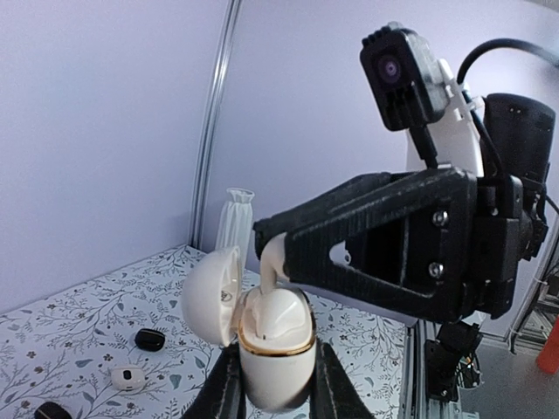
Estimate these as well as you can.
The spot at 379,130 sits six hundred ninety-one millimetres from the camera.
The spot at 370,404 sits four hundred thirteen millimetres from the camera.
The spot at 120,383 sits three hundred forty-five millimetres from the camera.
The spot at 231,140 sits eight hundred sixty-five millimetres from the camera.
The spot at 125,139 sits six hundred fifteen millimetres from the camera.
